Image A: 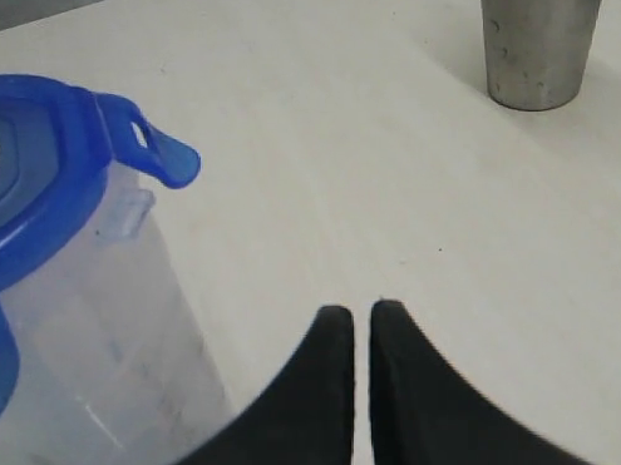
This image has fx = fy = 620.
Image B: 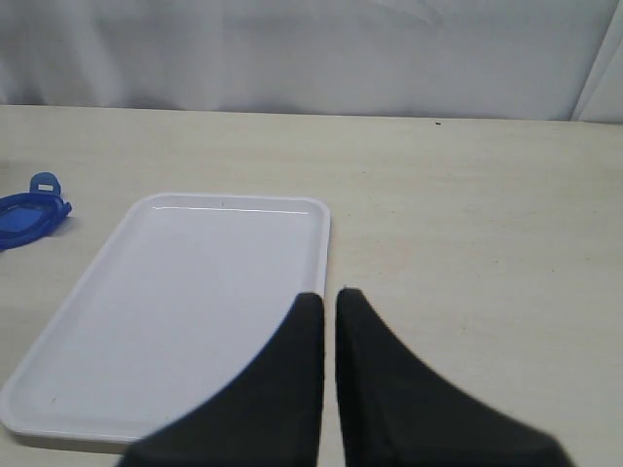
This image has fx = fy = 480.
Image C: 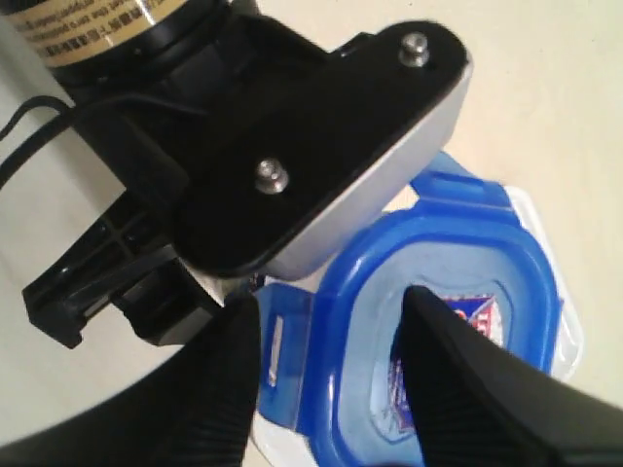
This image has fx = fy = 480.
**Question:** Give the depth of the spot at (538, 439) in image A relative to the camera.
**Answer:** I'd say 69 mm.

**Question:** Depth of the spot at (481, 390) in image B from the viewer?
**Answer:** Estimated at 325 mm.

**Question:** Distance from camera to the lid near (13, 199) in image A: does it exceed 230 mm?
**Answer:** No.

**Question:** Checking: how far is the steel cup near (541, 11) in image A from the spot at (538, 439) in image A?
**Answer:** 352 mm

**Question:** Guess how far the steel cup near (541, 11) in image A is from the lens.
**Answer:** About 364 mm.

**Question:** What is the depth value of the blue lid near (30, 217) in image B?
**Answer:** Depth: 488 mm.

